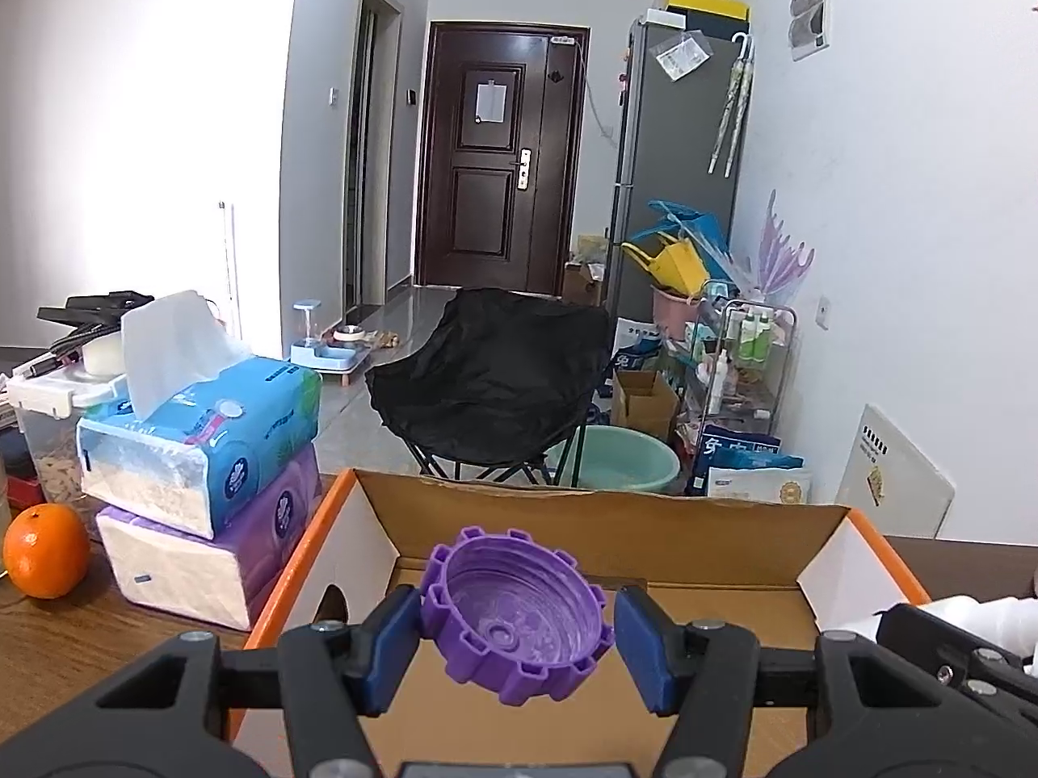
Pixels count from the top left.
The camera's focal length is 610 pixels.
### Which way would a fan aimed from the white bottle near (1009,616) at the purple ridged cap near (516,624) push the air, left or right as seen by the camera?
Left.

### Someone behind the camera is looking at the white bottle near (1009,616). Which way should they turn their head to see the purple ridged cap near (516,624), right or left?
Left.

